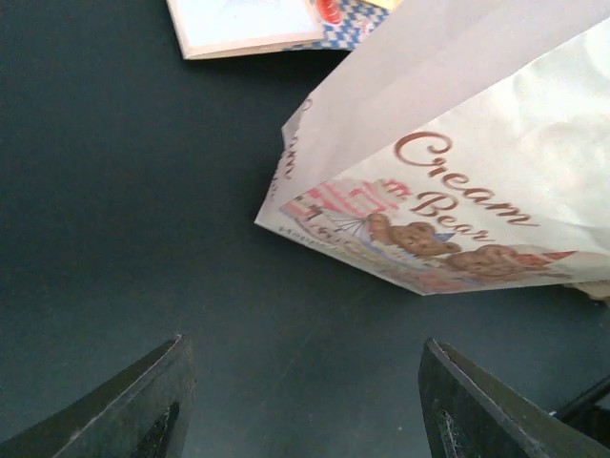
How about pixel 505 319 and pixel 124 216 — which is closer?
pixel 124 216

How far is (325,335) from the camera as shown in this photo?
34.1 cm

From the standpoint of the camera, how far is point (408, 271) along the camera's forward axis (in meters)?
0.320

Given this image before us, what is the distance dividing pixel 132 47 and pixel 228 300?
25.0 cm

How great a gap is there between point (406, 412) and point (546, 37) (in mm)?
329

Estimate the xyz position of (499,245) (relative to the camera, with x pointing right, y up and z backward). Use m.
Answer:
(0.117, -0.008, -0.224)

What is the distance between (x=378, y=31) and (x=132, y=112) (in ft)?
0.708

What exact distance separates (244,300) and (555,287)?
0.456 meters

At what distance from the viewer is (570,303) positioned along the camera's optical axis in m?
0.530

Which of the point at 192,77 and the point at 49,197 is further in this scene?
the point at 192,77

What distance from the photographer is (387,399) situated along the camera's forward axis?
34.8 centimetres

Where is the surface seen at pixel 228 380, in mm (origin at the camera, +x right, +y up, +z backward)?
(-61, -116, -291)

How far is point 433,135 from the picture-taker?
0.558ft

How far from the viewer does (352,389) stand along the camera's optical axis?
0.335 m

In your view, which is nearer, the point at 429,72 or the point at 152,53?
the point at 429,72

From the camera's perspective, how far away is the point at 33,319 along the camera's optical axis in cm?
24.7

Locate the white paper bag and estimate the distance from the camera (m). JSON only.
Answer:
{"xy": [457, 143], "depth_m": 0.167}

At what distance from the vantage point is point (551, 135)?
14.4cm
